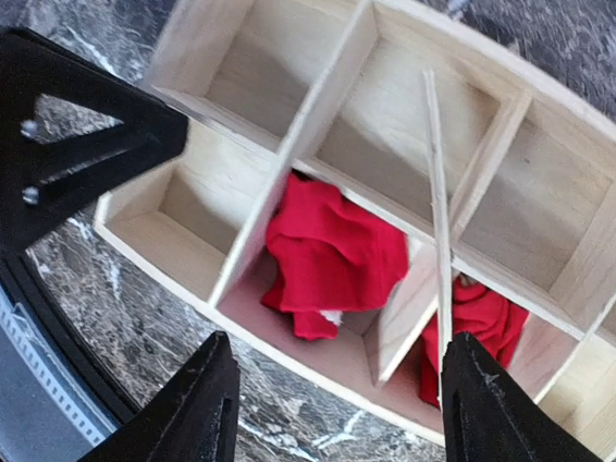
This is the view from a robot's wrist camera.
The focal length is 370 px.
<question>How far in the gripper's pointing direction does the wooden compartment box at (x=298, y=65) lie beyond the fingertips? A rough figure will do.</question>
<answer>About 15cm.</answer>
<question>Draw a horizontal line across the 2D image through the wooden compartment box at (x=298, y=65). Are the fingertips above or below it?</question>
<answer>Below.</answer>
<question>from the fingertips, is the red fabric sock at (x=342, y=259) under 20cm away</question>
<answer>Yes.</answer>
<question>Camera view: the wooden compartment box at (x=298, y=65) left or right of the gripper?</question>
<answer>Left.</answer>
